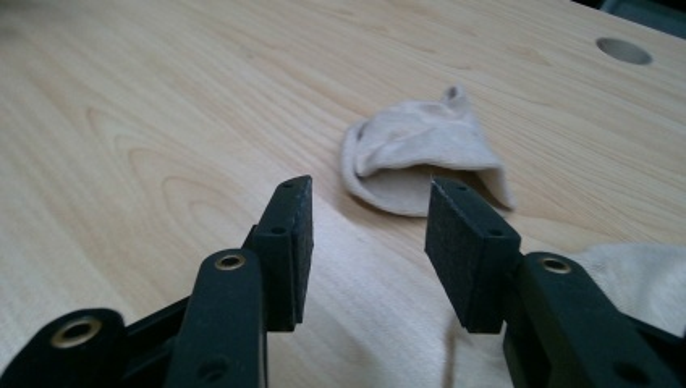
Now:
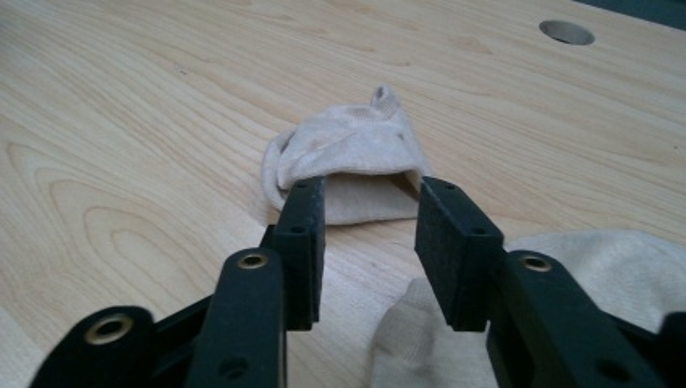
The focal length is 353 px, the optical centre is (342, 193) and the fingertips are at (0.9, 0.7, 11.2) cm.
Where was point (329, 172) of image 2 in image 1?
[414, 163]
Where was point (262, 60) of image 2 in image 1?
[326, 51]
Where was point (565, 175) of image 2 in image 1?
[630, 190]
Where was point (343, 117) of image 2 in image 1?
[416, 112]
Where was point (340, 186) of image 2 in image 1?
[414, 179]
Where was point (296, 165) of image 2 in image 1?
[379, 154]
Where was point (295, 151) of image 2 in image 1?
[374, 140]
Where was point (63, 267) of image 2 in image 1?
[147, 232]
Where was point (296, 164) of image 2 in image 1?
[378, 152]
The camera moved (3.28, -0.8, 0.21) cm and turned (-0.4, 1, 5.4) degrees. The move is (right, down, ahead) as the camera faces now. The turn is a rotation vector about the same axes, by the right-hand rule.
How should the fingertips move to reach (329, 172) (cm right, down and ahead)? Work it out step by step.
In image 1: (414, 163)
Lens distortion: small
With the camera's turn undone = (414, 163) rotated by (0.4, -1, -5.4) degrees = (404, 154)
Parallax in x = 404 − 329 = 75 px
Pixels from centre = 404 − 342 = 62 px
Depth = (focal length × move right − pixels from centre × move ahead) / parallax = (353 × 3.28 − 62 × 0.21) / 75 = (1157.84 − 13.02) / 75 = 1144.82 / 75 = 15.3 cm
Right of the camera = (x − centre x) × depth / focal length = (329 − 342) × 15.3 / 353 = -0.6 cm
Down from the camera = (y − centre y) × depth / focal length = (172 − 193) × 15.3 / 353 = -0.9 cm
From the fingertips = (right, down, depth) − fingertips = (-0.6, -0.9, 15.3) − (0.9, 0.7, 11.2) = (-1.5, -1.6, 4.1) cm
Between the fingers? no
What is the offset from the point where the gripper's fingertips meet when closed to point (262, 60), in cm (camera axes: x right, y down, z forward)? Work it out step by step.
In image 1: (326, 51)
Lens distortion: small
With the camera's turn undone = (326, 51) rotated by (0.4, -1, -5.4) degrees = (306, 50)
Parallax in x = 306 − 262 = 44 px
Pixels from centre = 306 − 342 = -36 px
Depth = (focal length × move right − pixels from centre × move ahead) / parallax = (353 × 3.28 − (-36) × 0.21) / 44 = (1157.84 − (-7.56)) / 44 = 1165.4 / 44 = 26.5 cm
Right of the camera = (x − centre x) × depth / focal length = (262 − 342) × 26.5 / 353 = -6.0 cm
Down from the camera = (y − centre y) × depth / focal length = (60 − 193) × 26.5 / 353 = -10.0 cm
From the fingertips = (right, down, depth) − fingertips = (-6.0, -10.0, 26.5) − (0.9, 0.7, 11.2) = (-6.9, -10.7, 15.3) cm
Between the fingers? no
